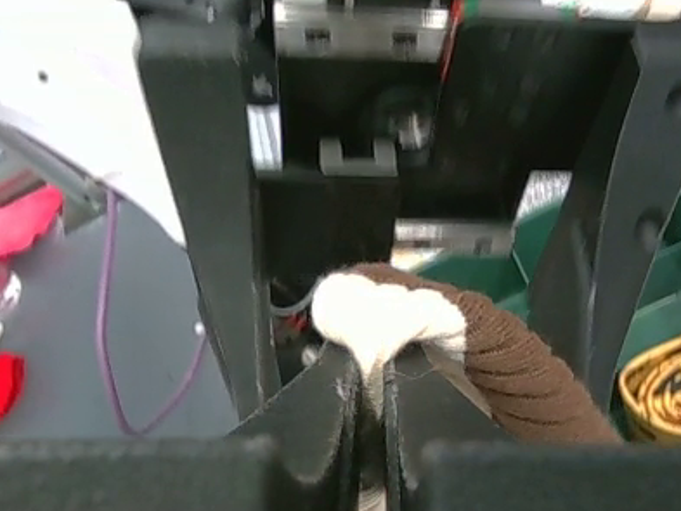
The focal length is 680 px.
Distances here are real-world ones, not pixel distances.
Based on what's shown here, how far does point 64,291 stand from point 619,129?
77.7cm

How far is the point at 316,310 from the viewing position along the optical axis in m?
0.114

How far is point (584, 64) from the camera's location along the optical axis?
151 millimetres

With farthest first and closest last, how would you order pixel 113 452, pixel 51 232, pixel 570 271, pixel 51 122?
pixel 51 232
pixel 51 122
pixel 570 271
pixel 113 452

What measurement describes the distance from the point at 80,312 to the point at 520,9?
2.397 ft

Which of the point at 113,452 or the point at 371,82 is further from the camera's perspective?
the point at 371,82

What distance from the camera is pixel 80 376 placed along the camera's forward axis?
2.405 ft

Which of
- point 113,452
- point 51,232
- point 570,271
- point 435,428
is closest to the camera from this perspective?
point 113,452

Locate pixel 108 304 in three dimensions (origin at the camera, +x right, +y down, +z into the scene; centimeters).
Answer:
(-25.6, 5.3, 77.1)

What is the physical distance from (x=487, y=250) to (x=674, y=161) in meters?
0.076

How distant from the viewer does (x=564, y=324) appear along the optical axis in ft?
0.573

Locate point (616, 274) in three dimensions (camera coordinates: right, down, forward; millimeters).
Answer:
(67, 5, 161)

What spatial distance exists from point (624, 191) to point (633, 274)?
22mm

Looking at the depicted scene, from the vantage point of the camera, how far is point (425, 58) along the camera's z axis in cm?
16.0

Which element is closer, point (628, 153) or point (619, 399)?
point (628, 153)

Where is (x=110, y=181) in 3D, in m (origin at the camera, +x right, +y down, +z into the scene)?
(-0.164, -0.053, 0.494)

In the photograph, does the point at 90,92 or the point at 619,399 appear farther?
the point at 90,92

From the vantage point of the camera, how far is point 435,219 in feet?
0.689

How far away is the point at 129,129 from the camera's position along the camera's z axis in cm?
46.4

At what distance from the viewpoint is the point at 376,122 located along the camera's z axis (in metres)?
0.177

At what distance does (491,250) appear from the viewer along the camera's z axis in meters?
0.218

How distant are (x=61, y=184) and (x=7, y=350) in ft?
0.669

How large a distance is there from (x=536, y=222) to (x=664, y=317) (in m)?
0.114
